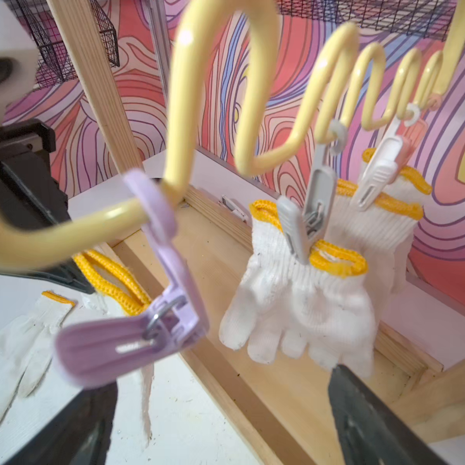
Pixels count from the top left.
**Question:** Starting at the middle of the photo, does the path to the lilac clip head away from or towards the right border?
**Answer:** away from

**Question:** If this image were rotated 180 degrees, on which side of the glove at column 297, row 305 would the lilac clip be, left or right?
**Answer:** right

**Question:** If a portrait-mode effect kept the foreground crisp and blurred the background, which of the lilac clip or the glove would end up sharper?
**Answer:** the lilac clip

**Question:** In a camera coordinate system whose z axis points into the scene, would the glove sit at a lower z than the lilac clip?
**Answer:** no

